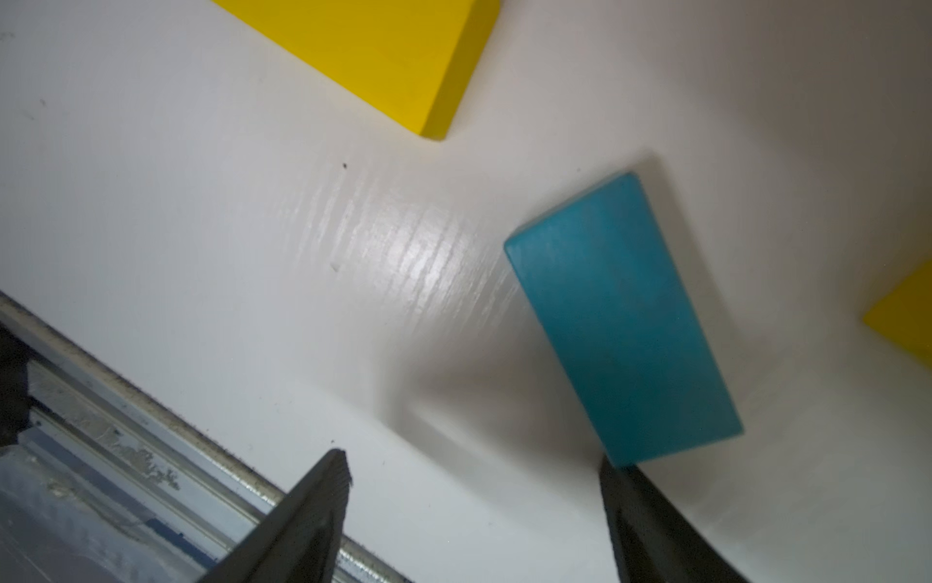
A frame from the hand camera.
Input: Measure longest side of the teal block at 622,322.
Output: 6.5 cm
Input: Tell me the distance between the camera and the teal block at 622,322.
Output: 7.6 cm
